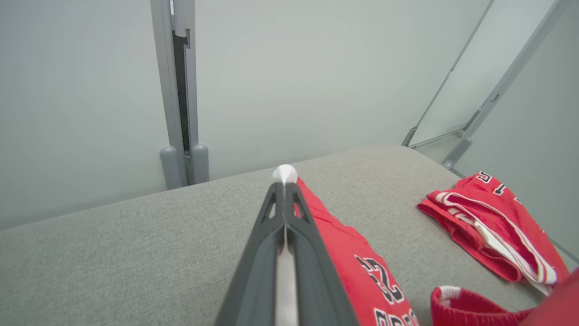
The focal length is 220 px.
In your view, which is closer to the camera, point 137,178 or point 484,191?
point 484,191

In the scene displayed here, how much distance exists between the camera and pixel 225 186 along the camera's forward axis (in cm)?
32.2

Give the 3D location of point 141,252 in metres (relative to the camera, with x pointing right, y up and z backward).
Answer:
(-0.148, -0.077, -0.214)

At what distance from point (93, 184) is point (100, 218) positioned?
363 millimetres

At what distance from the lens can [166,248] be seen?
8.77 inches

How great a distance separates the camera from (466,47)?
0.832m

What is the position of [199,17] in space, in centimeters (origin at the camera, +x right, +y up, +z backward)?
(-17.3, 29.9, -40.7)

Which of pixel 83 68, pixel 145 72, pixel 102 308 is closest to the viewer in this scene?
pixel 102 308

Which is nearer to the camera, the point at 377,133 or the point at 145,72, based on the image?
the point at 145,72

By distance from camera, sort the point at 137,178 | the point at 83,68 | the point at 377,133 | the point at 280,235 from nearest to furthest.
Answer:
the point at 280,235 → the point at 83,68 → the point at 137,178 → the point at 377,133

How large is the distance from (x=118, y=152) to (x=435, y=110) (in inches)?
47.70

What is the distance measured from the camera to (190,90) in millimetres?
486

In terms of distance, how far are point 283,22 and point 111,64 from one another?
0.361m

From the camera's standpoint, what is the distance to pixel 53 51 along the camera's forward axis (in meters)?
0.331

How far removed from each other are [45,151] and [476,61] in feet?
4.673

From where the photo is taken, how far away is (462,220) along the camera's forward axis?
31.7 centimetres

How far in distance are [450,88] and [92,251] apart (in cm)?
123.5

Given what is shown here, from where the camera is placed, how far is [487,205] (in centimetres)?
33.0

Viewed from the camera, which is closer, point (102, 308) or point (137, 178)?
point (102, 308)

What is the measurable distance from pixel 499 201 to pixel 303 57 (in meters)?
0.518

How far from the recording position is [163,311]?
178 millimetres

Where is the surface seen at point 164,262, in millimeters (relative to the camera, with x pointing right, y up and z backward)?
(-122, -85, -211)

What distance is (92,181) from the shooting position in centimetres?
49.8
